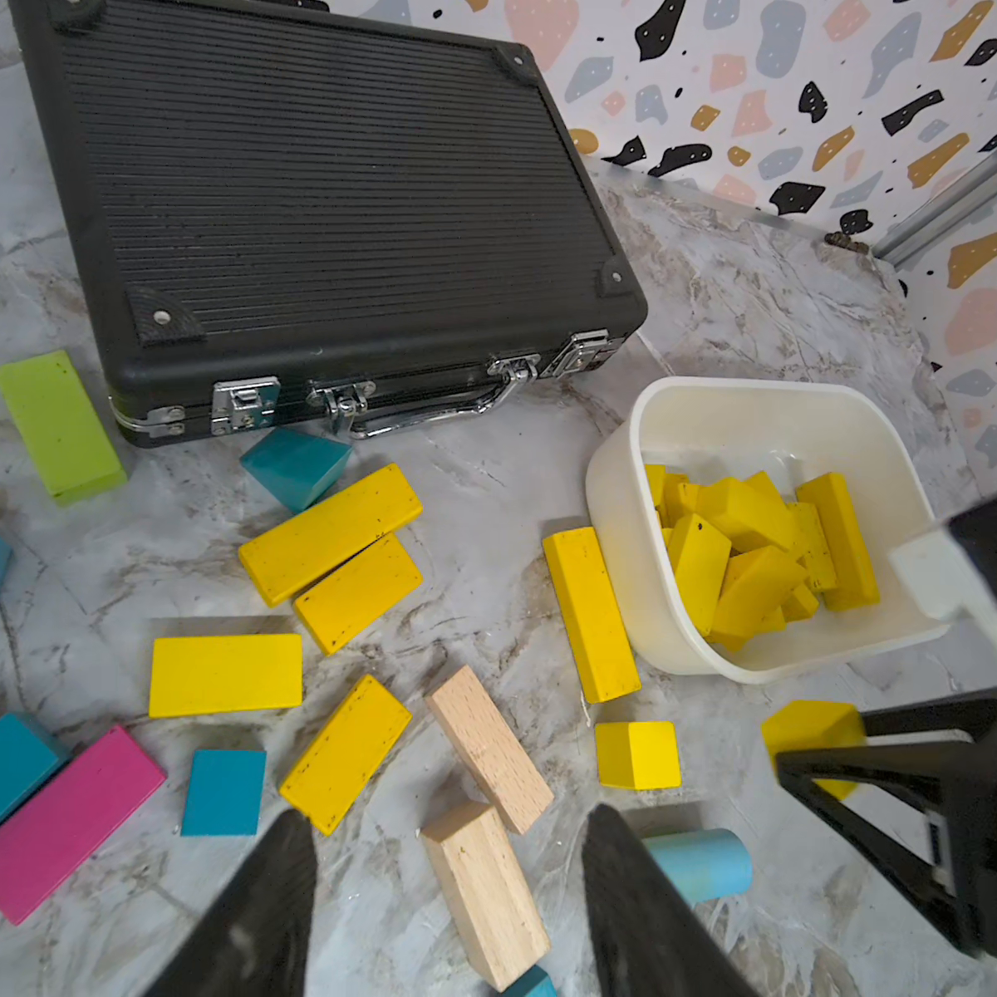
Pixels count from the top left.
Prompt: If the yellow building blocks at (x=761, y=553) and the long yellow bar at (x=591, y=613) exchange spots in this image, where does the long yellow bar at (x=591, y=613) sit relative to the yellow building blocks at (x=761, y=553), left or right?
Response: right

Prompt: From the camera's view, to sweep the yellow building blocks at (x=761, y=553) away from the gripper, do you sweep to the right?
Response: yes

